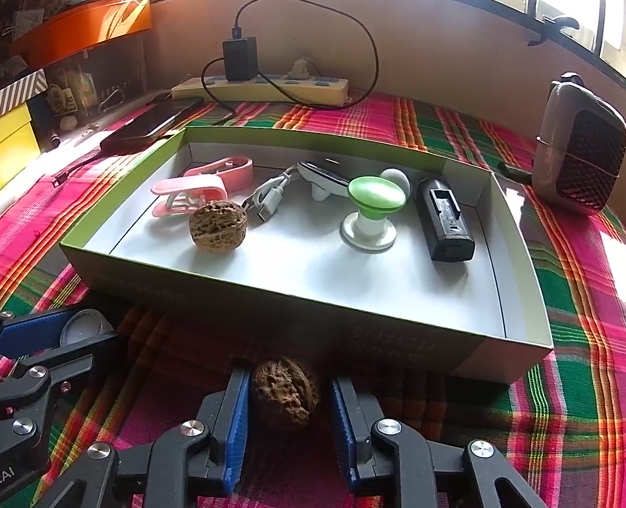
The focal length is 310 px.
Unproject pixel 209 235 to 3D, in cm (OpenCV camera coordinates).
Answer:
(-5.3, -1.0, 15.6)

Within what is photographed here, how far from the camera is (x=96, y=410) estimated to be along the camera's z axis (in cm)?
10.1

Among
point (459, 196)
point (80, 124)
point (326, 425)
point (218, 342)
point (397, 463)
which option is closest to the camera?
point (397, 463)

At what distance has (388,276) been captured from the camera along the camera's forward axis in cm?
16.7

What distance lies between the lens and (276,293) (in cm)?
10.9

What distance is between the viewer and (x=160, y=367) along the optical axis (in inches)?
4.75

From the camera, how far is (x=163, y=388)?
114mm

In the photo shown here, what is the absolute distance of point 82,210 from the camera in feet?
0.682

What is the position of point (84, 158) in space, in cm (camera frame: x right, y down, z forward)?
(-25.9, -12.0, 28.0)

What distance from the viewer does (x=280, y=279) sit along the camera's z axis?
160mm

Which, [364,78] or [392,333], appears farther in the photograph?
[364,78]

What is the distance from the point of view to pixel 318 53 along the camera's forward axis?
44.1 cm

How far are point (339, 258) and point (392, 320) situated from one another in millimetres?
72

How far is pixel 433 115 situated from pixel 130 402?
477 mm

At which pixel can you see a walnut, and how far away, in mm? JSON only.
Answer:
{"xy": [286, 397], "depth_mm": 95}

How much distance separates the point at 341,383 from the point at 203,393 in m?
0.060

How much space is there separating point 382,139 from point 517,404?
0.885ft

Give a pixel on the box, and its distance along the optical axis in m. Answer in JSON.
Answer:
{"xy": [390, 326], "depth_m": 0.108}

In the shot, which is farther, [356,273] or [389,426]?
[356,273]
